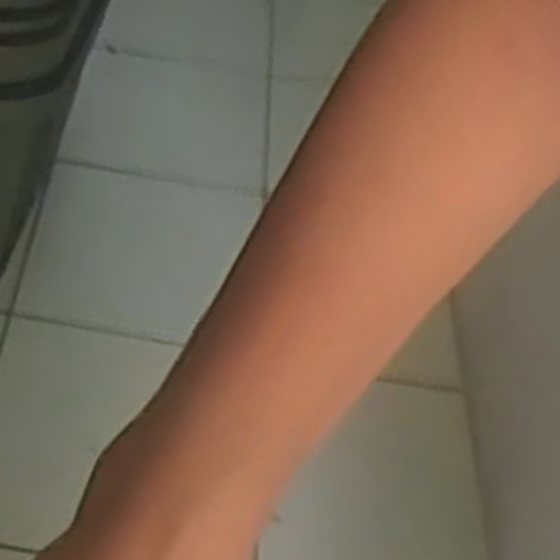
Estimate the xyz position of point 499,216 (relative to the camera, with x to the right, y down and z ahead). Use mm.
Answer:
(62, -19, 316)

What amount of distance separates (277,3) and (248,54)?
0.545ft

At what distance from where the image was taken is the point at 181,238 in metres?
1.346

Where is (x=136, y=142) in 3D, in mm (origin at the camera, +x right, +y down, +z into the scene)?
(-244, -235, 1796)

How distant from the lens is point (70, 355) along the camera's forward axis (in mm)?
1220

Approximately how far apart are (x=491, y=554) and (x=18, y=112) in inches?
24.24

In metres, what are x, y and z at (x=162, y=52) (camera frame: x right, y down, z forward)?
(-0.201, -0.392, 1.809)

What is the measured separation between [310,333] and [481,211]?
6.8cm

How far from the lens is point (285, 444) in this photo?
0.266 m

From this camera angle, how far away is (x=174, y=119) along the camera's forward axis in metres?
1.864

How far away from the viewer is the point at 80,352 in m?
1.226

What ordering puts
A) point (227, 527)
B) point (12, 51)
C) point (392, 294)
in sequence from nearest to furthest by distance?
point (227, 527) < point (392, 294) < point (12, 51)

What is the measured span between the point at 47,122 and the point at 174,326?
1.038 feet

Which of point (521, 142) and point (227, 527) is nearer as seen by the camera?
point (227, 527)

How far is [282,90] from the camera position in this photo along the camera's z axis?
1625 millimetres

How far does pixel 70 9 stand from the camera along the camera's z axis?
95.8 centimetres

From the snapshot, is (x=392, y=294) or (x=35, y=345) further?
(x=35, y=345)

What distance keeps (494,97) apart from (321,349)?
8.8 cm

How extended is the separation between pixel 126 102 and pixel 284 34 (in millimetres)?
465

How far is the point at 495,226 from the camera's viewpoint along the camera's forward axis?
31.6cm

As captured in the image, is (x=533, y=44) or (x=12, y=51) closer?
(x=533, y=44)

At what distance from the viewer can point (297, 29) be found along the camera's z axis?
2.149 m

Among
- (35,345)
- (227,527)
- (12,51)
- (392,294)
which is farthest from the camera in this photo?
(35,345)
